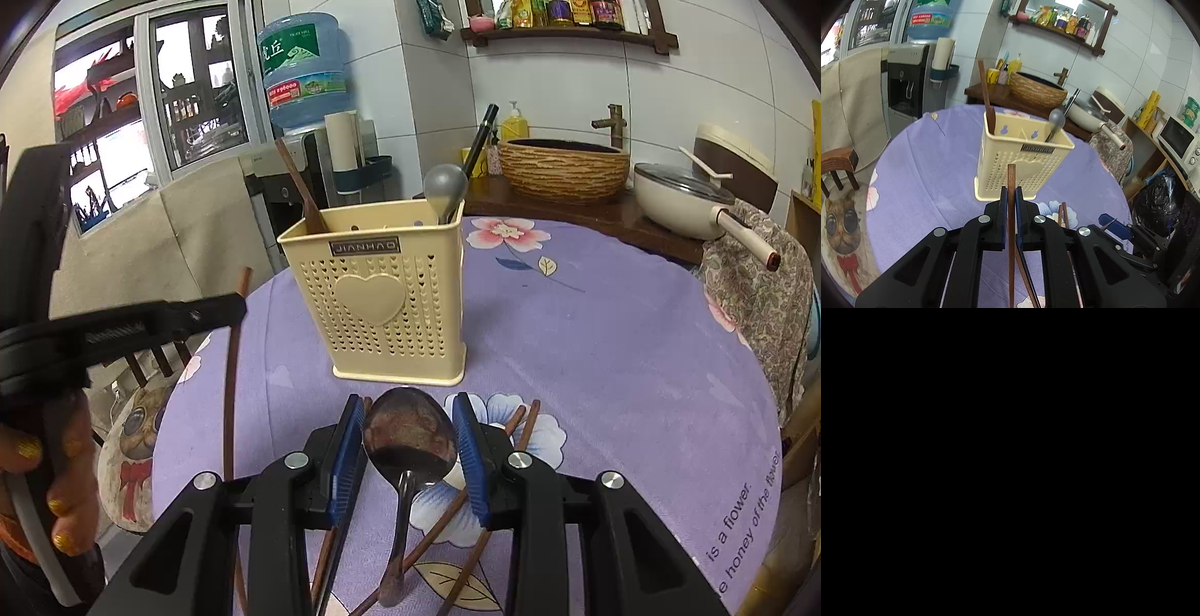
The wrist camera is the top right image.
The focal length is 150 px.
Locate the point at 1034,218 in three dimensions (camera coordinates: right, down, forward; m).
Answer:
(0.014, 0.039, 0.080)

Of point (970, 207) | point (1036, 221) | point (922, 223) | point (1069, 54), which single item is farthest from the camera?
point (1069, 54)

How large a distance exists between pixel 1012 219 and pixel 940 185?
20.8 centimetres

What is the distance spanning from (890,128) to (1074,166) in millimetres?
1124

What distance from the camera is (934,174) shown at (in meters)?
0.278

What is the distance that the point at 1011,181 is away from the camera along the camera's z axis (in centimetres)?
12.8

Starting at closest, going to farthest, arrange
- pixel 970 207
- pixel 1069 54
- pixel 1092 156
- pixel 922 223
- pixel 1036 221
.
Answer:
pixel 1036 221, pixel 922 223, pixel 970 207, pixel 1092 156, pixel 1069 54

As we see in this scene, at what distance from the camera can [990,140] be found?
17.8 cm

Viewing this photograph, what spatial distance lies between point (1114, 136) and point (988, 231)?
782 mm

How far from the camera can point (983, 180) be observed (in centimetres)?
23.5

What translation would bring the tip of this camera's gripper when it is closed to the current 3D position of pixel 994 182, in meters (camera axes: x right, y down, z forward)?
(-0.028, 0.014, 0.112)

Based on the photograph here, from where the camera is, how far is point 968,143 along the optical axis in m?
0.386

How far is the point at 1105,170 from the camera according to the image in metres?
0.477

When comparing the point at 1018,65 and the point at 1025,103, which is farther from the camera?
the point at 1018,65

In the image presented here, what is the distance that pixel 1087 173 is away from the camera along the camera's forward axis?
0.433 m

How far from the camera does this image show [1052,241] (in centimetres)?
6.0

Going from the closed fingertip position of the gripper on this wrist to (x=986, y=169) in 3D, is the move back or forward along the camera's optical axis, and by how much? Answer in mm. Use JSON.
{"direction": "forward", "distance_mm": 84}

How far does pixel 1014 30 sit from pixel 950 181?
1186 millimetres

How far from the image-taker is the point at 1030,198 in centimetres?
30.6

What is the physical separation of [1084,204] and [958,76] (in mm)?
920

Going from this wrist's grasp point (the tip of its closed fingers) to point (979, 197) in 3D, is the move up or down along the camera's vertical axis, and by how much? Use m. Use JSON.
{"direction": "down", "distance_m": 0.052}

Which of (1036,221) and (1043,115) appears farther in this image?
(1043,115)

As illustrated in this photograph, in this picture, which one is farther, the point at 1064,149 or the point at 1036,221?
the point at 1064,149

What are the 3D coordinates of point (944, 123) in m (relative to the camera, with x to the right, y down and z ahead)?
(-0.208, -0.094, 0.421)

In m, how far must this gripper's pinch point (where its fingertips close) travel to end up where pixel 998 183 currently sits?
0.118

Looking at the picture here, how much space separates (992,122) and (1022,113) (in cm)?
46.7

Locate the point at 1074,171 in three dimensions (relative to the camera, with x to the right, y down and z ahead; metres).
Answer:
(0.201, 0.059, 0.425)
